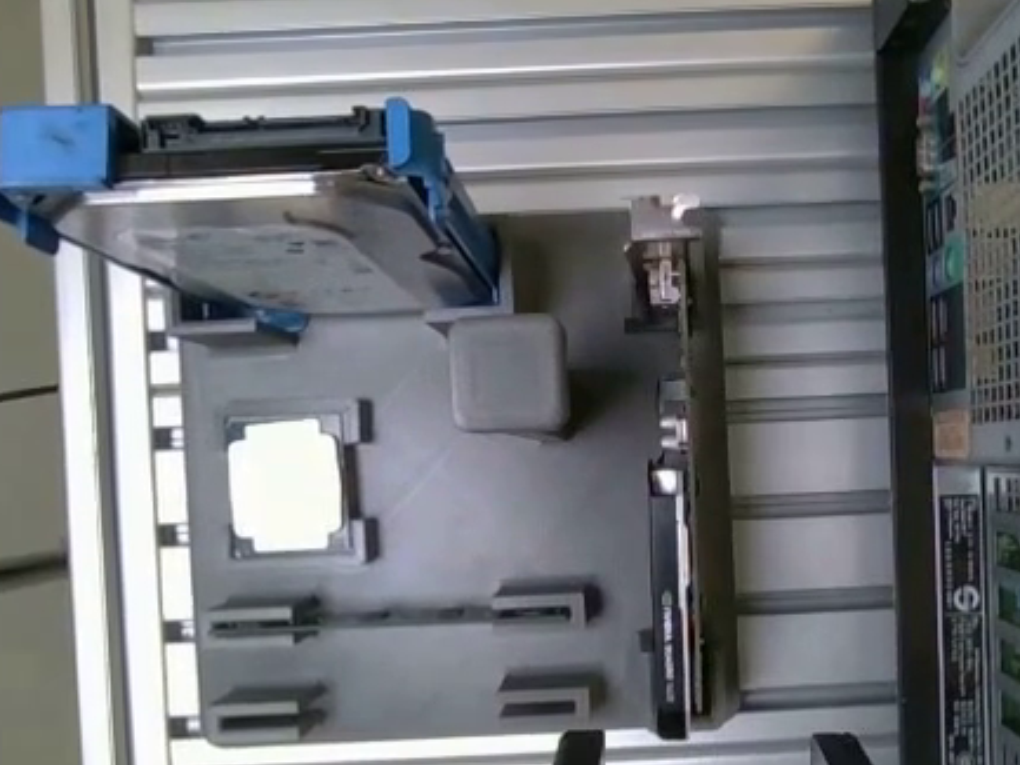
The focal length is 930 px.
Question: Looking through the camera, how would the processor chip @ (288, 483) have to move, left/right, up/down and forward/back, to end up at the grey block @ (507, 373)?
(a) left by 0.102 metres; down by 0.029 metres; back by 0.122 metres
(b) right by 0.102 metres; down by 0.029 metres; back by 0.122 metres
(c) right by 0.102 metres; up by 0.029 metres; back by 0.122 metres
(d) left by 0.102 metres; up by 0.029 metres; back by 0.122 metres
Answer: c

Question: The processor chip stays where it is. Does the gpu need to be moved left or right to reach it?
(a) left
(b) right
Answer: a

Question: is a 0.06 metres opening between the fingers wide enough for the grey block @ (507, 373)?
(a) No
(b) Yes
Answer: b

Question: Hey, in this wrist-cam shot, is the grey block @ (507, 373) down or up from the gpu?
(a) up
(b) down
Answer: a

